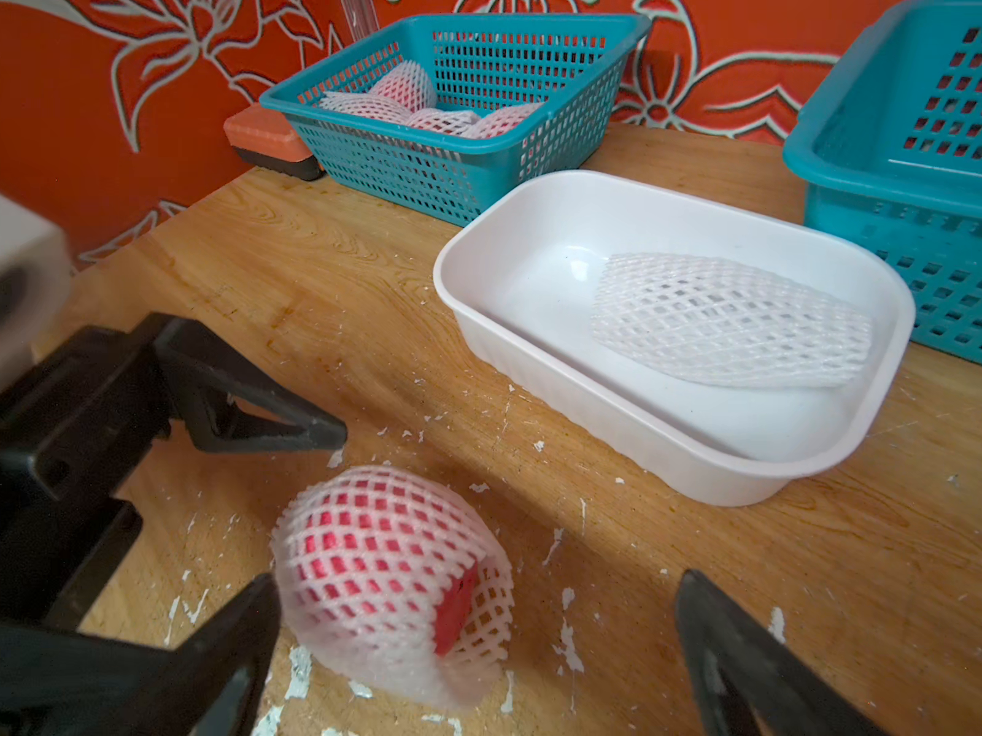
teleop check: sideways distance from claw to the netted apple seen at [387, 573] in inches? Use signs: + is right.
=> -1.1
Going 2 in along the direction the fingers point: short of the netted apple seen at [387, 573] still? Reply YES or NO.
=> NO
